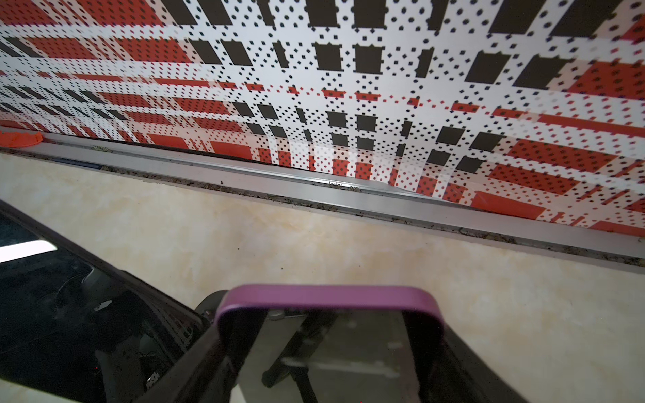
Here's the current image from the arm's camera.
Question: Okay, how far behind the point at (x=421, y=62) does the point at (x=209, y=138) sit?
Answer: 0.180 meters

Question: Which sits in front relative to the camera, the point at (x=420, y=197) or the point at (x=502, y=122)?
Answer: The point at (x=502, y=122)

Question: What's the length of the vector from the point at (x=585, y=33) to the point at (x=421, y=62)?
Answer: 0.082 meters

Question: What's the camera depth reading for the point at (x=105, y=111)?
Answer: 0.338 meters

Question: depth from camera for the point at (x=585, y=33)
Answer: 0.116 meters

